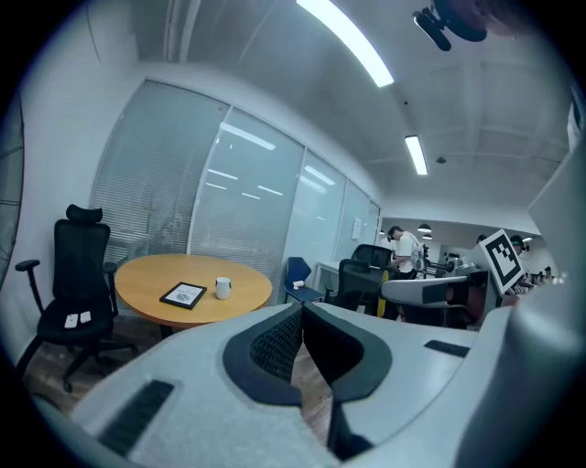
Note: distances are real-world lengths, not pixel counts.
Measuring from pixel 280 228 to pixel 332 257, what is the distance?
3.940 ft

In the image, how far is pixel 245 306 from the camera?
1.912 ft

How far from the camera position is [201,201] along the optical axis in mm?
1135

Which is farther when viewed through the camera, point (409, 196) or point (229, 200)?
point (409, 196)

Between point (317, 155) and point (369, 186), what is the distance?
180.5cm

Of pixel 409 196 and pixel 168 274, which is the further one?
pixel 409 196

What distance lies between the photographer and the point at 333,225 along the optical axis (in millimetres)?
2308

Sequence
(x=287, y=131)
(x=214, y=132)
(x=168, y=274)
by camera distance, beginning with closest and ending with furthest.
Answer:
(x=168, y=274)
(x=214, y=132)
(x=287, y=131)

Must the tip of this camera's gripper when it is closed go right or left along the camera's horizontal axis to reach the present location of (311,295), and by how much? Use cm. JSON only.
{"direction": "right", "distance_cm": 17.6}

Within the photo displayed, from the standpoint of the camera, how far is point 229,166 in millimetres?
1239

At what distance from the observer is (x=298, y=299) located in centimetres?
144.0

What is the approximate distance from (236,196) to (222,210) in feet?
0.674

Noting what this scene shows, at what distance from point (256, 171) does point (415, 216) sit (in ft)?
13.045

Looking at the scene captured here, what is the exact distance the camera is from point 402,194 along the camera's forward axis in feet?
10.961

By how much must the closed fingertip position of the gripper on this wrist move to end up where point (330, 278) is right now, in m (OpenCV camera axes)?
(0.601, 0.750, 2.289)

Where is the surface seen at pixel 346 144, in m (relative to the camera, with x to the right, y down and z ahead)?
(0.981, -1.749, 2.351)

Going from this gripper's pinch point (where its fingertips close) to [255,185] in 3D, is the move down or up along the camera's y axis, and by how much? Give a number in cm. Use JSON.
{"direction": "up", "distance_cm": 58.9}

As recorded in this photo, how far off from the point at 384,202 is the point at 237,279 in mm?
4303

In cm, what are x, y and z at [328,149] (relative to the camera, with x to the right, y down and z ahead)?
(52.8, -140.5, 205.8)

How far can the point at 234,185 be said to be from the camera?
4.275 feet

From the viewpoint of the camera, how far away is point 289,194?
1.712 m

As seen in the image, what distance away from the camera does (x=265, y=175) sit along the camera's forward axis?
4.891ft

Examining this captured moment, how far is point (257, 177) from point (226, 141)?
50.9cm

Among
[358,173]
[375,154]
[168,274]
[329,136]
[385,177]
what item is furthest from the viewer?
[385,177]

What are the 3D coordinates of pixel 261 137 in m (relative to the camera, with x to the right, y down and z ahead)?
(-0.401, -1.113, 1.381)

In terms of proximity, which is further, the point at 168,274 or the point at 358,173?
the point at 358,173

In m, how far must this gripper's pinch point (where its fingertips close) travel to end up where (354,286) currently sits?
1.112
